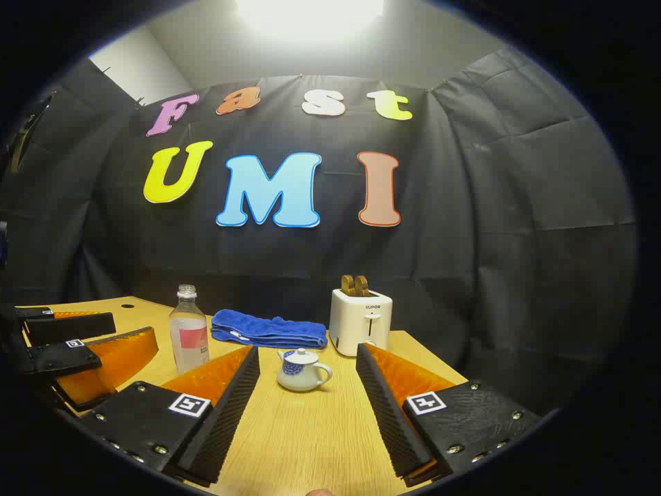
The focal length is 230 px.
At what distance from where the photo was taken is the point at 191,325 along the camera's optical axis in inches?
9.77

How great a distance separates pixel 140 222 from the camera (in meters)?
0.618

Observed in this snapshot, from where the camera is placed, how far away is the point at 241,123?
0.739 m

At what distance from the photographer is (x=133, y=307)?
0.531 m

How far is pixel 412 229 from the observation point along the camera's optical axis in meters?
0.754

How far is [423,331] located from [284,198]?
0.706m

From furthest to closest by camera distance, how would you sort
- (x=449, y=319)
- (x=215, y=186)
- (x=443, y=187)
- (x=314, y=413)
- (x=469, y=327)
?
(x=443, y=187) → (x=215, y=186) → (x=449, y=319) → (x=469, y=327) → (x=314, y=413)

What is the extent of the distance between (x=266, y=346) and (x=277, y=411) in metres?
0.271

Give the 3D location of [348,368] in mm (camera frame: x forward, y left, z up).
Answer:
(407, -47, -293)

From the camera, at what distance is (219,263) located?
0.664 meters

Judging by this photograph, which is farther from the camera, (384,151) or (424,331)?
(384,151)

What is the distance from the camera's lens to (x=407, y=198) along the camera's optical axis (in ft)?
2.515

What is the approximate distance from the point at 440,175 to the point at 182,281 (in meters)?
1.079

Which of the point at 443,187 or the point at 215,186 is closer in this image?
the point at 215,186

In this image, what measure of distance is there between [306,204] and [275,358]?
0.522 meters

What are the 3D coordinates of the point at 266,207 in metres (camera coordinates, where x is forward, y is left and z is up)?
(0.689, 0.209, 0.152)

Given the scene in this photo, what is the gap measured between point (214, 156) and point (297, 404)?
0.901 metres

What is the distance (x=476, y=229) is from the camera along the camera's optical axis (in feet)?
2.051

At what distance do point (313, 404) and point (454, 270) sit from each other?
61.9cm

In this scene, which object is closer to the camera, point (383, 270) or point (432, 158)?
point (383, 270)

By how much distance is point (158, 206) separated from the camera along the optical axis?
2.087 feet

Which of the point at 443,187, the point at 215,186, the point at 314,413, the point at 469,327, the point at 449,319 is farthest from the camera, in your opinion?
the point at 443,187

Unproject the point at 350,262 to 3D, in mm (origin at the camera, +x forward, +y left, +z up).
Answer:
(722, -68, -55)
